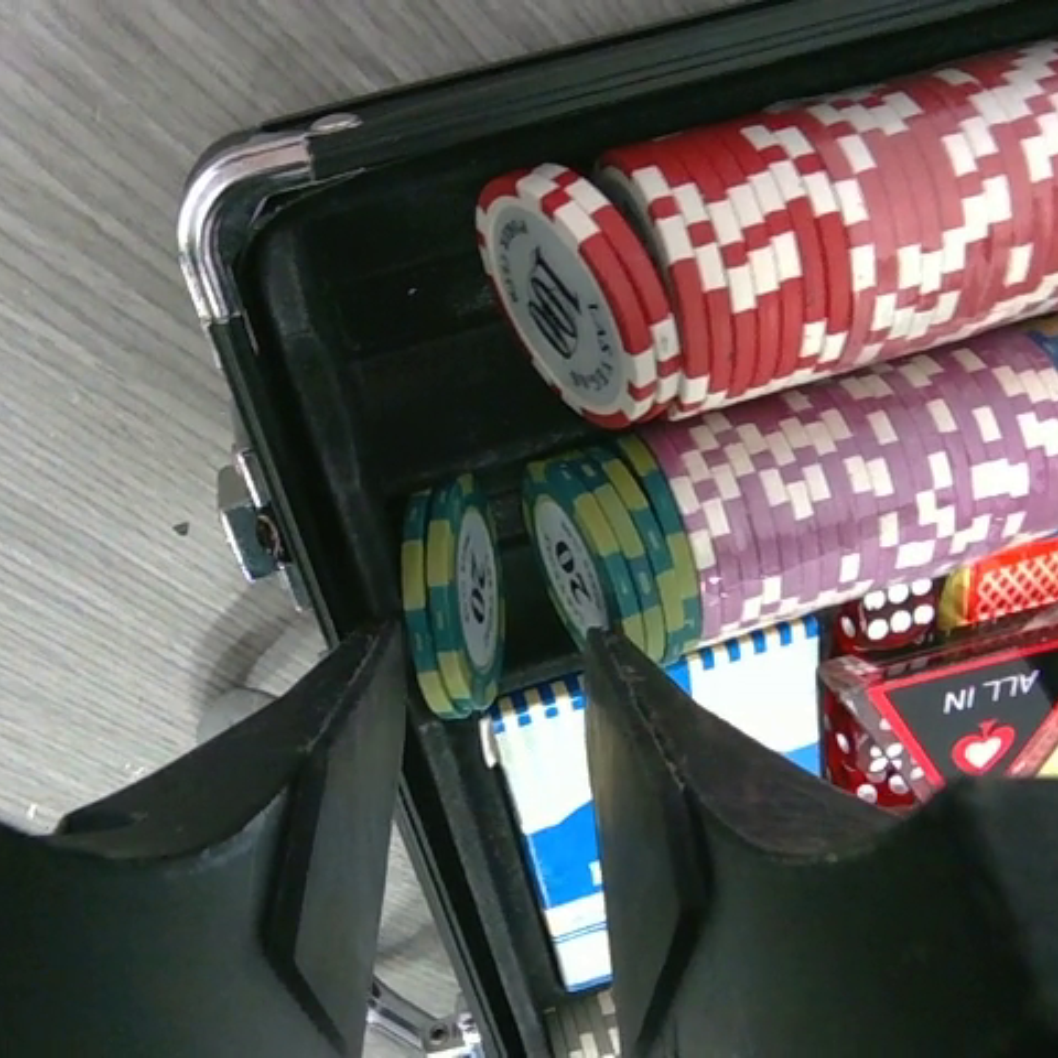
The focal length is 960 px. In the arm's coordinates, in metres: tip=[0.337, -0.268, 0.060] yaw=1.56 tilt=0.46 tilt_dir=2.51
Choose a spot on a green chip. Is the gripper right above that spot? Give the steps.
Green chip: at (457, 552)
Going straight down, the gripper lands at: (487, 648)
Error right in the picture: about -0.003 m
Error up in the picture: about 0.015 m
Picture right, in the arm's axes = (cos(yaw), sin(yaw)) = (cos(1.56), sin(1.56)) = (0.011, 1.000)
Picture up, in the arm's axes = (-sin(yaw), cos(yaw)) = (-1.000, 0.011)
Move = error right * picture right + error up * picture up = -0.003 * (0.011, 1.000) + 0.015 * (-1.000, 0.011) = (-0.015, -0.003) m
New position = tip + move = (0.337, -0.268) + (-0.015, -0.003) = (0.322, -0.271) m
Length of the move = sqrt((-0.015)^2 + (-0.003)^2) = 0.015 m
Lined up (within 0.02 m)? 0.015 < 0.02, so yes
